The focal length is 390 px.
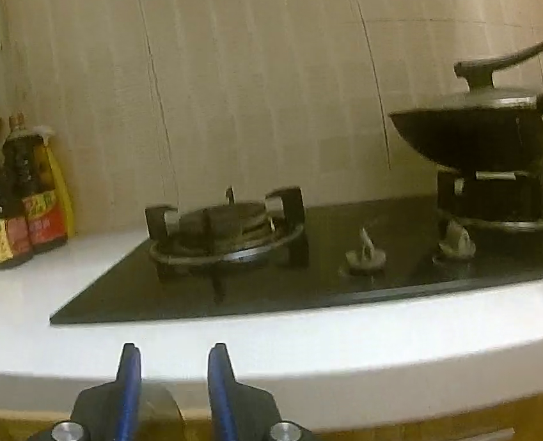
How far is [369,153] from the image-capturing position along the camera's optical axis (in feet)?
2.56

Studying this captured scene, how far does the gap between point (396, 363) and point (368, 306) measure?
0.08m

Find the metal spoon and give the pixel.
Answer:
(164,436)

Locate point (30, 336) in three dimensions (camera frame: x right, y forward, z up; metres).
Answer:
(-0.224, 0.308, -0.108)

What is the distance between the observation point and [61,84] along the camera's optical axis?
75.9cm

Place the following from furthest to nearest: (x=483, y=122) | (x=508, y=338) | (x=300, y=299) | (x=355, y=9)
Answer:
1. (x=355, y=9)
2. (x=483, y=122)
3. (x=300, y=299)
4. (x=508, y=338)

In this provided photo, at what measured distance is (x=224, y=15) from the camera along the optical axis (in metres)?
0.73

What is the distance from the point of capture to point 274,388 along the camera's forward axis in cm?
23.5

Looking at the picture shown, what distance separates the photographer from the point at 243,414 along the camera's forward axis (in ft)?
0.27

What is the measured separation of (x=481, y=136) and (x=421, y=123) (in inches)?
3.32

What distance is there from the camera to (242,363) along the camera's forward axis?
0.814 ft

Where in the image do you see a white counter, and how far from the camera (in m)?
[305, 353], 0.253 m

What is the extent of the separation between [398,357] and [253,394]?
172 mm

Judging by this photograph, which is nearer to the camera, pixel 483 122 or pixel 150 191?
pixel 483 122

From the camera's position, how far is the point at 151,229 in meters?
0.56

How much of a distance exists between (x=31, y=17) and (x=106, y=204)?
1.670 feet

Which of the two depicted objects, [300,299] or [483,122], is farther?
[483,122]

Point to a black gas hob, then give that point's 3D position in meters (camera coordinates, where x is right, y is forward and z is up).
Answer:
(337, 264), at (0.068, 0.396, -0.043)

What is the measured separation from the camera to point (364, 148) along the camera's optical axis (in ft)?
2.55

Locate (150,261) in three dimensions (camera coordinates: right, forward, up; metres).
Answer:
(-0.158, 0.497, -0.053)

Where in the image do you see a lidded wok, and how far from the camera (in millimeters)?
(490, 130), 416 millimeters
